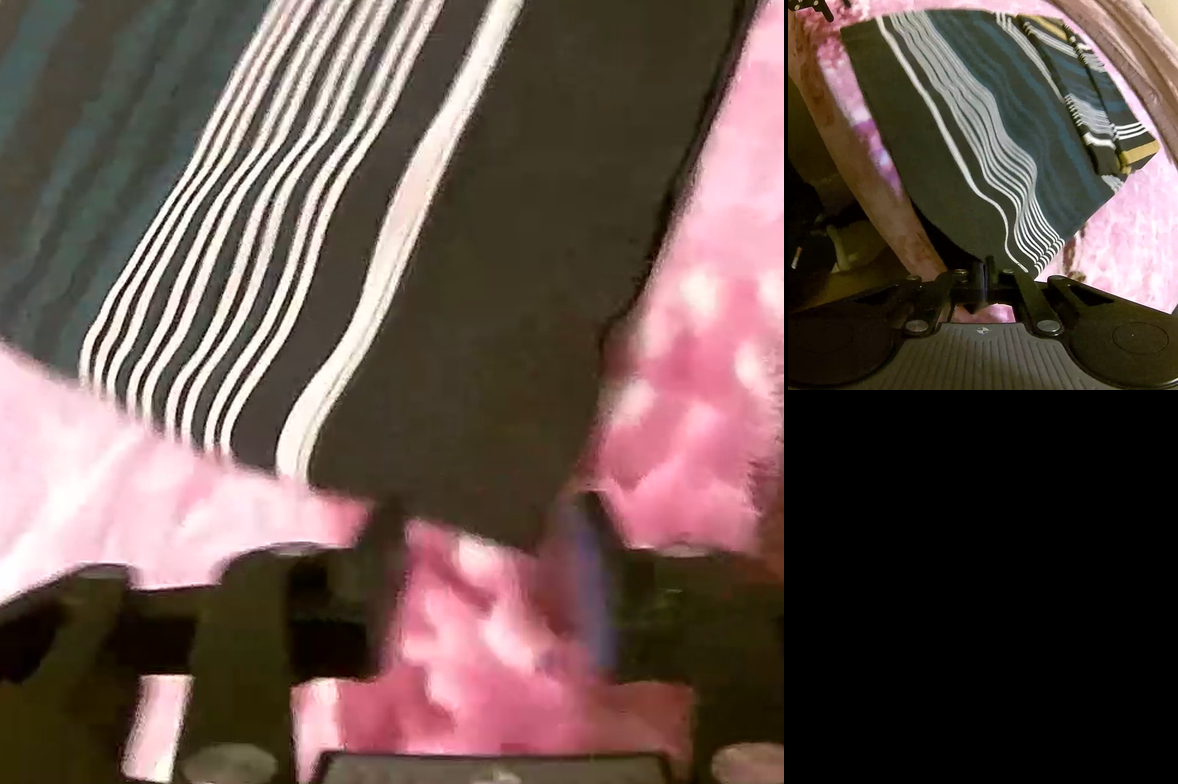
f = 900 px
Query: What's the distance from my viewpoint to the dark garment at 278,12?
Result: 11.1 inches
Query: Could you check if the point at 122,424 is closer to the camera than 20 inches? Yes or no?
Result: Yes
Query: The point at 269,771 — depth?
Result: 2.6 inches
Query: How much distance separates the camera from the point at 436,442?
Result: 9.0 inches
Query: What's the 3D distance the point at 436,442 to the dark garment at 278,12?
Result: 6.1 inches
